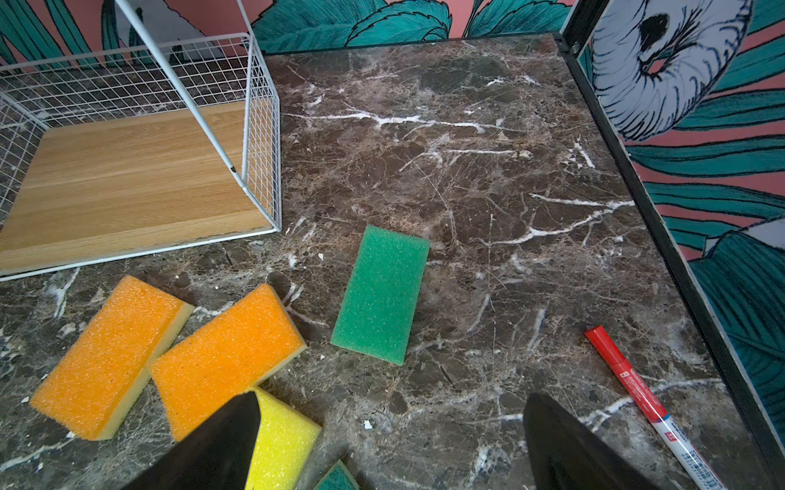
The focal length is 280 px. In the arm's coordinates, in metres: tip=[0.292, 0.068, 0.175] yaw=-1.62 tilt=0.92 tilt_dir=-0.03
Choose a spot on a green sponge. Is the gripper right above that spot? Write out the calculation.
Green sponge: pixel (382, 297)
Spot straight below the gripper: (393, 402)
Error right in the image ~ -0.008 m
Error up in the image ~ 0.084 m
Image right, in the arm's axes = (cos(yaw), sin(yaw)) = (cos(-1.62), sin(-1.62)) = (-0.049, -0.999)
Image up, in the arm's axes = (-sin(yaw), cos(yaw)) = (0.999, -0.049)
Move = error right * image right + error up * image up = -0.008 * (-0.049, -0.999) + 0.084 * (0.999, -0.049) = (0.084, 0.004) m
Target = tip + move = (0.292, 0.068) + (0.084, 0.004) = (0.376, 0.072) m
Distance to move = sqrt(0.084**2 + 0.004**2) = 0.084 m
Lined up (within 0.02 m)? 0.084 >= 0.02, so no
